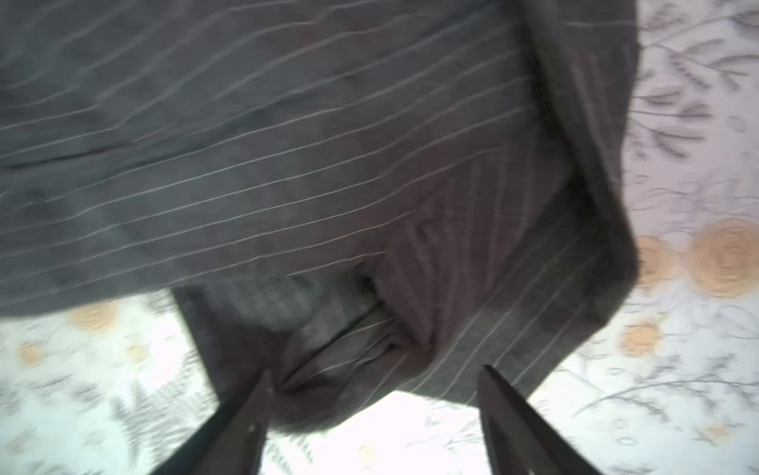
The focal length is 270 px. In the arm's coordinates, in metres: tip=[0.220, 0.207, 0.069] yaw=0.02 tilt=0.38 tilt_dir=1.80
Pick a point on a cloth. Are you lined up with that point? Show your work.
Cloth: at (367, 157)
Spot straight below the gripper: (380, 317)
Gap right in the image ≈ -0.007 m
Gap up in the image ≈ 0.082 m
Image right, in the arm's axes = (cos(yaw), sin(yaw)) = (cos(0.02), sin(0.02)) = (1.000, 0.020)
Image up, in the arm's axes = (-sin(yaw), cos(yaw)) = (-0.020, 1.000)
Move = gap right × image right + gap up × image up = -0.007 × (1.000, 0.020) + 0.082 × (-0.020, 1.000) = (-0.009, 0.082) m
Target = tip + move = (0.220, 0.207) + (-0.009, 0.082) = (0.211, 0.289) m
Distance to move = √((-0.009)² + 0.082²) = 0.082 m
Lined up (within 0.02 m)? 0.082 ≥ 0.02, so no
